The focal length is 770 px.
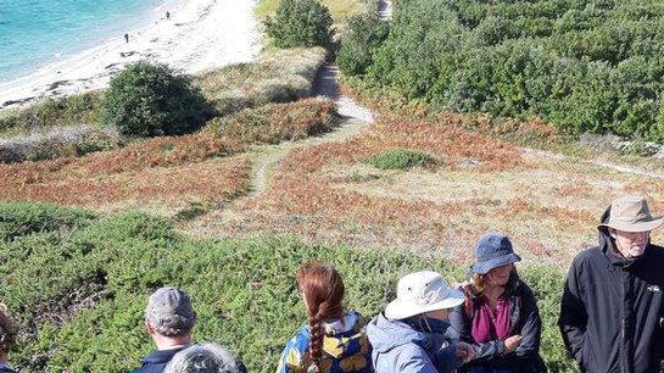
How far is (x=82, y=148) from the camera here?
1154 inches

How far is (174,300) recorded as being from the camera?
4342mm

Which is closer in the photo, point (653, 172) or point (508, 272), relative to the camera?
point (508, 272)

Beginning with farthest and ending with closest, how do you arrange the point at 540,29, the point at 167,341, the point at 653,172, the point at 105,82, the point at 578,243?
the point at 105,82, the point at 540,29, the point at 653,172, the point at 578,243, the point at 167,341

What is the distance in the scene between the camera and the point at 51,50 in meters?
62.2

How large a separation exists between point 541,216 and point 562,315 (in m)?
11.7

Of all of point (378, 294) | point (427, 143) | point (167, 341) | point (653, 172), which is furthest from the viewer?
point (427, 143)

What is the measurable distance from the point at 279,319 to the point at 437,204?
1157 cm

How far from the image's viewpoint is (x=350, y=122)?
103ft

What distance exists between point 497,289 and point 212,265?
4872 mm

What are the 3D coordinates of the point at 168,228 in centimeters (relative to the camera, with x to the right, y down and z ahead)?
(-267, 70, 1319)

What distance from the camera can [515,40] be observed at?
30932 mm

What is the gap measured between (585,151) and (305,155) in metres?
9.05

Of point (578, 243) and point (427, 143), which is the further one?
point (427, 143)

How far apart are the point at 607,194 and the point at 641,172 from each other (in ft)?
11.4

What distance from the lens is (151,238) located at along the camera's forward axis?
467 inches

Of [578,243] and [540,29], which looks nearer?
[578,243]

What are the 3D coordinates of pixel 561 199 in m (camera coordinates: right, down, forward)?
(5.61, 0.31, 18.35)

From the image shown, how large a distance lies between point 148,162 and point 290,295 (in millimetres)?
18661

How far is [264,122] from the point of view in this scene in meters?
29.7

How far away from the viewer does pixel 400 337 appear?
413 centimetres

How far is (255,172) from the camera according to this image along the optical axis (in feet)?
77.8

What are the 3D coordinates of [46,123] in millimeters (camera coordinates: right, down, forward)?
(-11946, -2642, 34480)
